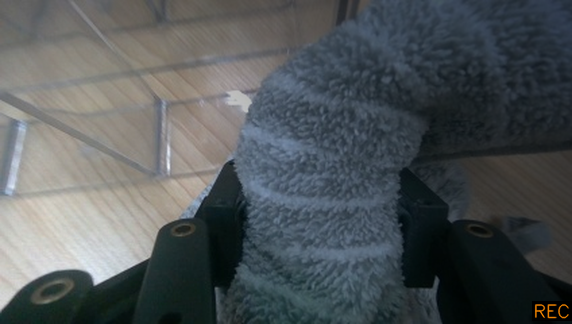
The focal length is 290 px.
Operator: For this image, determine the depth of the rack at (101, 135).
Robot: I'd estimate 15.4cm.
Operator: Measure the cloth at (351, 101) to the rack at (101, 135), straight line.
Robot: Around 14.1cm.
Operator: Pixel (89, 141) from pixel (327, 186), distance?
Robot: Somewhere around 14.1cm.
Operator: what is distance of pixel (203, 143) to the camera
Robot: Roughly 14.9cm.
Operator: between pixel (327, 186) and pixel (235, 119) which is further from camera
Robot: Pixel (235, 119).
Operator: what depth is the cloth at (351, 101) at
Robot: I'd estimate 6.8cm.
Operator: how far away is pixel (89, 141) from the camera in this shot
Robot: 15.3cm.
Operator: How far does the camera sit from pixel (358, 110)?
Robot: It's 6.8cm away.
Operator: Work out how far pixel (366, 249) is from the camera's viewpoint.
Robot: Roughly 6.9cm.
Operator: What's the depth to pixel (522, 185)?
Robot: Around 13.4cm.
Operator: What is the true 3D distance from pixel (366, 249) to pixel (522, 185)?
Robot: 11.1cm or so.
